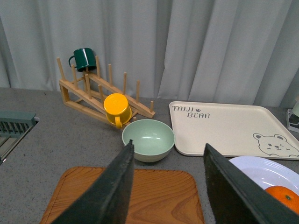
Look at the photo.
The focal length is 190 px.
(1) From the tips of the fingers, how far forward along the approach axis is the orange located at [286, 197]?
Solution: around 14.3 cm
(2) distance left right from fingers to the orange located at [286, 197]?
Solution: right 24.7 cm
